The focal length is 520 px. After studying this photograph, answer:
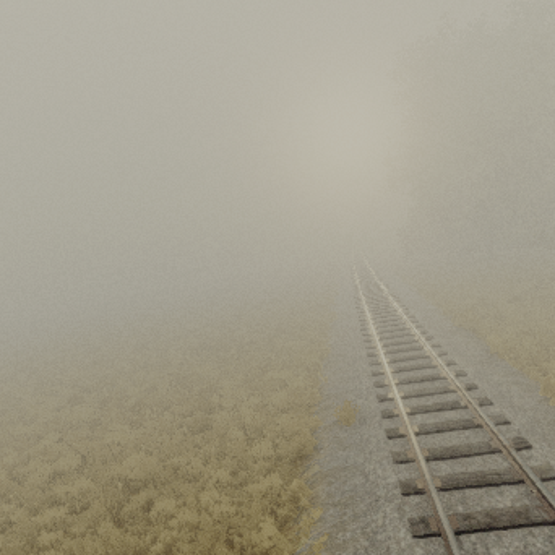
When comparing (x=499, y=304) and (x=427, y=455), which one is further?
(x=499, y=304)

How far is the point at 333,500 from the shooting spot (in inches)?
344

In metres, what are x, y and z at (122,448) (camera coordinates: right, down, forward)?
(-4.28, 4.75, 13.77)

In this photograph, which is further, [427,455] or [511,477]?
[427,455]

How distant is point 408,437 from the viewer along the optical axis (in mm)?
10362

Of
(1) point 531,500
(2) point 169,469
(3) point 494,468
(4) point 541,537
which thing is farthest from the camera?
(2) point 169,469

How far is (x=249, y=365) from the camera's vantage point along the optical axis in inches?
805

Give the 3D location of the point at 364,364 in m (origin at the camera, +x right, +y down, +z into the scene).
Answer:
(2.89, 2.96, 17.06)

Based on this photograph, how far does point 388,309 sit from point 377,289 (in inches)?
342

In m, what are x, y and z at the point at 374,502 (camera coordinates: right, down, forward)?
(1.64, 3.82, 8.36)

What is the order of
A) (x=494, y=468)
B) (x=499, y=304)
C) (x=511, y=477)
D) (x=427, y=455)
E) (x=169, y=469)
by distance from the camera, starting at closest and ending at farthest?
(x=511, y=477) → (x=494, y=468) → (x=427, y=455) → (x=169, y=469) → (x=499, y=304)

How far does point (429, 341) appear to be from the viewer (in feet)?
61.2

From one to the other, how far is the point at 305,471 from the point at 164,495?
3.09 metres

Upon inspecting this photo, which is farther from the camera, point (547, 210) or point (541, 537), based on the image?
point (547, 210)

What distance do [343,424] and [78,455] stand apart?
7345 mm

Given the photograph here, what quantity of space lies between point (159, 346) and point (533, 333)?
767 inches

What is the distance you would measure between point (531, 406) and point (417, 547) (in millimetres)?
6086

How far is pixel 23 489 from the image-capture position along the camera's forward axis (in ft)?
37.2

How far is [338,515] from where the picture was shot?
8232mm
